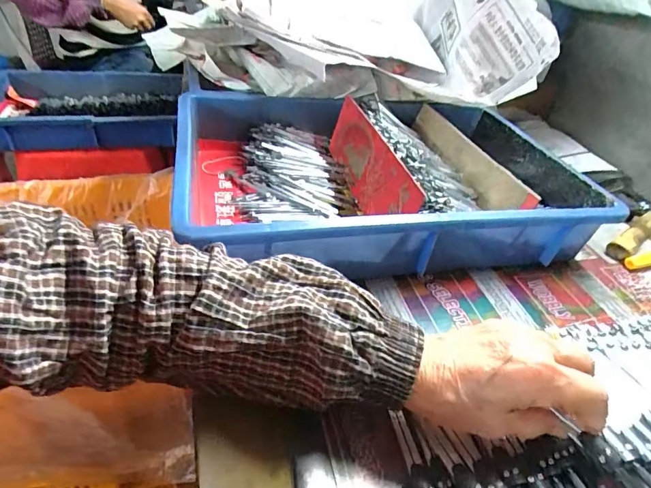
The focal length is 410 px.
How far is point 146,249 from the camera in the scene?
0.829 feet

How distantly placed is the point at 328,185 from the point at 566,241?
26.0cm

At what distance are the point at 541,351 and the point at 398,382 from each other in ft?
0.276

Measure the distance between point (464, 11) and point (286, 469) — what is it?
598 millimetres

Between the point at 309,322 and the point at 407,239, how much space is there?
154 mm

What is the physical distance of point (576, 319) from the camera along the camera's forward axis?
1.280 feet

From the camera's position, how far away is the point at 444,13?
0.625 metres

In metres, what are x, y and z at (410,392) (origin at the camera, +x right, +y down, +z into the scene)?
(0.050, 0.087, 0.243)

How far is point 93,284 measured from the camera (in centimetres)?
22.6

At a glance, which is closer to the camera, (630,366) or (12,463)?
(630,366)

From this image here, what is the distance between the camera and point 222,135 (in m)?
0.548

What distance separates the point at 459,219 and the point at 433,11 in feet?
1.512

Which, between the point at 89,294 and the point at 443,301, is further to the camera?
the point at 443,301

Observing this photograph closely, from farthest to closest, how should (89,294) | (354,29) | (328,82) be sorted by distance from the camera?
(354,29)
(328,82)
(89,294)

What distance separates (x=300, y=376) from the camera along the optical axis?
24.8 centimetres

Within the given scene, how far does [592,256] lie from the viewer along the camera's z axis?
1.547 ft

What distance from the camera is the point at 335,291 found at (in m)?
0.264

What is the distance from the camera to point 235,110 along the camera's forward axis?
19.71 inches

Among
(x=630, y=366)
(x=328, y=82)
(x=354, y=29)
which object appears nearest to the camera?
(x=630, y=366)

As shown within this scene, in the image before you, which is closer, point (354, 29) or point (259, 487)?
point (259, 487)

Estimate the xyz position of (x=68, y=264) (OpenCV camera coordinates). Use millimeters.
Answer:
(-144, 12, 232)

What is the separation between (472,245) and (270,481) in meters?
0.264

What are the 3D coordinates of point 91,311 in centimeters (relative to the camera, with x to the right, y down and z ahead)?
(-12.9, 3.7, 22.7)
